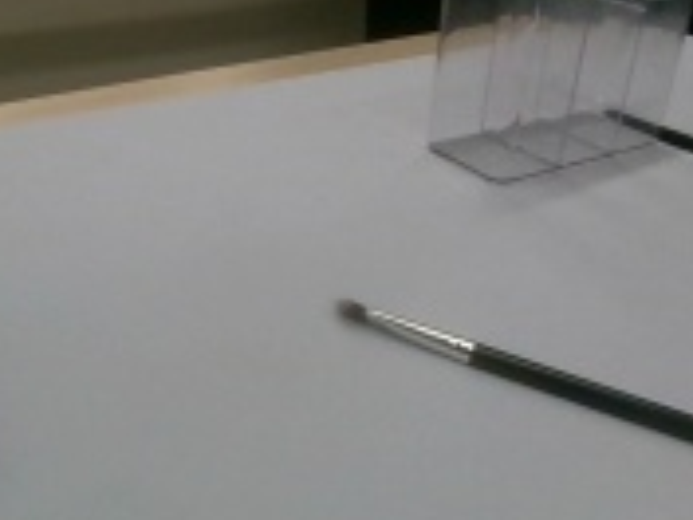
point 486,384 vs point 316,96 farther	Point 316,96
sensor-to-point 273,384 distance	28cm
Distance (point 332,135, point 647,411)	25cm
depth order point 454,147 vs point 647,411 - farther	Point 454,147
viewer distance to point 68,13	151cm
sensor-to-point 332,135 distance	47cm
